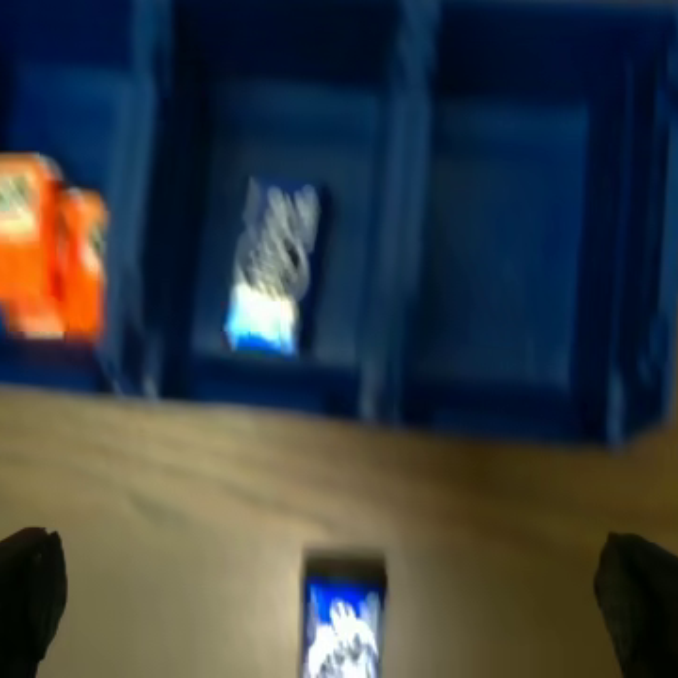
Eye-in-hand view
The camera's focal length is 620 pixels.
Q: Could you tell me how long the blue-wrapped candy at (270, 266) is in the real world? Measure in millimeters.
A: 73 millimeters.
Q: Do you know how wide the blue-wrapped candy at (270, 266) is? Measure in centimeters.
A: 3.7 centimeters.
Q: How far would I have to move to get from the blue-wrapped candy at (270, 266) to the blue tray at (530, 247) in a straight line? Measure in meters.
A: 0.125 meters.
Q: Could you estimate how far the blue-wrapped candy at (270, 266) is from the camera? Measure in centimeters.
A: 28.2 centimeters.
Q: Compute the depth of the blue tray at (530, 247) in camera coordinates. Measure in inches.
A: 11.7 inches.
